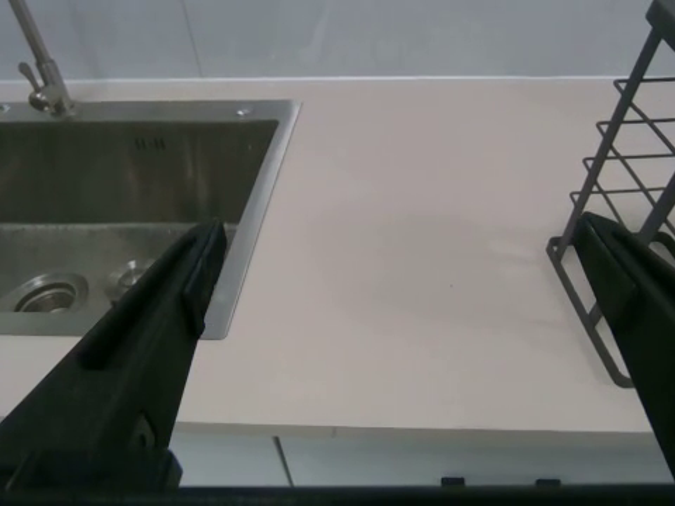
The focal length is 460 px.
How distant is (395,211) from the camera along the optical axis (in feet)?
1.523

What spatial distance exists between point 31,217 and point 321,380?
2.004 feet

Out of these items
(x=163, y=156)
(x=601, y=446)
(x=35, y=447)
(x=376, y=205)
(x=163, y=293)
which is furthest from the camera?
(x=163, y=156)

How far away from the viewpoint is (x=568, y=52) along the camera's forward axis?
682 mm

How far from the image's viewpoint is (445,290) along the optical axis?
38.4cm

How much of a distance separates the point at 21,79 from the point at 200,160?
350 millimetres

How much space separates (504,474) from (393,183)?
30.1 cm

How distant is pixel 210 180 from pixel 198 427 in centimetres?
42.3

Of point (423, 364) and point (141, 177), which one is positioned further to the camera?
point (141, 177)

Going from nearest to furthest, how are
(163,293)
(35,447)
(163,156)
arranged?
(35,447), (163,293), (163,156)

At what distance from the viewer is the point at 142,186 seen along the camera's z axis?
0.682 metres

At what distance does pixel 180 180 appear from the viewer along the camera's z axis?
67.2 cm

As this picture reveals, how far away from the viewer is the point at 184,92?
705mm

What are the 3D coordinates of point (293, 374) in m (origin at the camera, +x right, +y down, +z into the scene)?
(-0.032, 0.088, 0.335)

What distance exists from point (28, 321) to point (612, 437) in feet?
1.467

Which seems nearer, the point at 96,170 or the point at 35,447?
the point at 35,447

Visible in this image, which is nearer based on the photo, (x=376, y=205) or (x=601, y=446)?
(x=601, y=446)

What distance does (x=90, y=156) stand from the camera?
66.4 cm

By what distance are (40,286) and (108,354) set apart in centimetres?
65.2

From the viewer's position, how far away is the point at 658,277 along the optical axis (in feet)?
0.315

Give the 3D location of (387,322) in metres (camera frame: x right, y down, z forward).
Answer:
(0.040, 0.056, 0.364)

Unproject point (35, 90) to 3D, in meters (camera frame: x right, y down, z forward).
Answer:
(-0.383, -0.207, 0.614)

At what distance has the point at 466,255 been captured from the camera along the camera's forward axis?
0.414 metres
